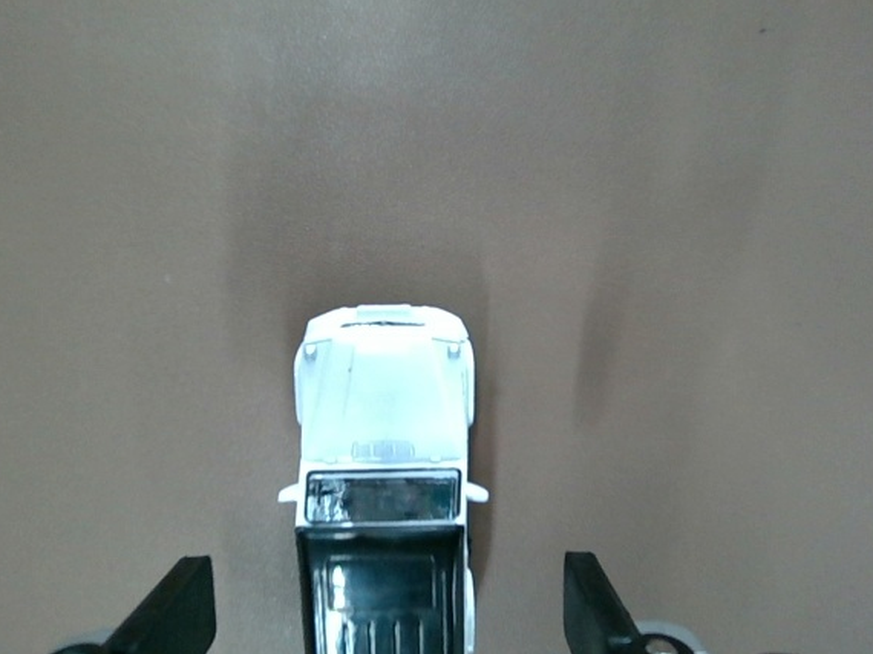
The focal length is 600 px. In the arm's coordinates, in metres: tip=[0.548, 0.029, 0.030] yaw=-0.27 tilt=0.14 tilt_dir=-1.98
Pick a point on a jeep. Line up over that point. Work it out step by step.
Jeep: at (382, 492)
Spot straight below the gripper: (391, 568)
Offset right in the picture: about -0.001 m
Offset up in the picture: about 0.025 m
Picture right, in the arm's axes = (cos(yaw), sin(yaw)) = (cos(-0.27), sin(-0.27)) = (0.964, -0.267)
Picture up, in the arm's axes = (-sin(yaw), cos(yaw)) = (0.267, 0.964)
Move = offset right * picture right + offset up * picture up = -0.001 * (0.964, -0.267) + 0.025 * (0.267, 0.964) = (0.006, 0.024) m
Goal = tip + move = (0.548, 0.029) + (0.006, 0.024) = (0.554, 0.053) m
Distance to move = sqrt(0.006^2 + 0.024^2) = 0.025 m
Lined up already (within 0.02 m)? 0.025 >= 0.02, so no
